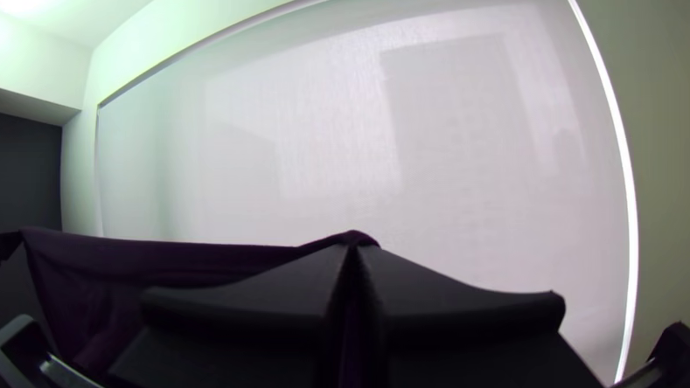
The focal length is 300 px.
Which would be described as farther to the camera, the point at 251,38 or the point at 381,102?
the point at 251,38

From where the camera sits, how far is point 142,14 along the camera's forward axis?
956 millimetres

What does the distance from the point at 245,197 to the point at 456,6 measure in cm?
76.8

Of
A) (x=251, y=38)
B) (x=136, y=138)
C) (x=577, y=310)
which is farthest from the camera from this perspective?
(x=136, y=138)

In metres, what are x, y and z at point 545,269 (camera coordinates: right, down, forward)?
(0.475, 0.192, 0.588)

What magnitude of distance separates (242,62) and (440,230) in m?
0.717

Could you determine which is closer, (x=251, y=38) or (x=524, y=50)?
(x=524, y=50)

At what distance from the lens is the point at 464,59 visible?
2.084ft

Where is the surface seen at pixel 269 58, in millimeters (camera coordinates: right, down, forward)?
(-217, -382, 772)

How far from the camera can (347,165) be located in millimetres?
712

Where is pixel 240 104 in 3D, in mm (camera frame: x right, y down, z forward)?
(-299, -251, 794)

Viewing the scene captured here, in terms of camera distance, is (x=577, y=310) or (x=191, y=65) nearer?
(x=577, y=310)

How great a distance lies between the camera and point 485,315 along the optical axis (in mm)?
38

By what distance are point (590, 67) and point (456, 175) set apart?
49.8 cm

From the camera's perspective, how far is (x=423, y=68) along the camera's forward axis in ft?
2.174

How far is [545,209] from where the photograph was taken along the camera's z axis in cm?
59.2

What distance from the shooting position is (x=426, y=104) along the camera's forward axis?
66.3 cm

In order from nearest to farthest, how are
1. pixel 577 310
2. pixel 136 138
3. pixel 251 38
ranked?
1. pixel 577 310
2. pixel 251 38
3. pixel 136 138

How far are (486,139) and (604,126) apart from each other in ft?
1.157

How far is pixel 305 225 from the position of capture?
29.14 inches

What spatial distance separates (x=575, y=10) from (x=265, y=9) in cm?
93.2

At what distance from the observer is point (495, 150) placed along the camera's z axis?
623 mm

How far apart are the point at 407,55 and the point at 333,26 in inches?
8.83
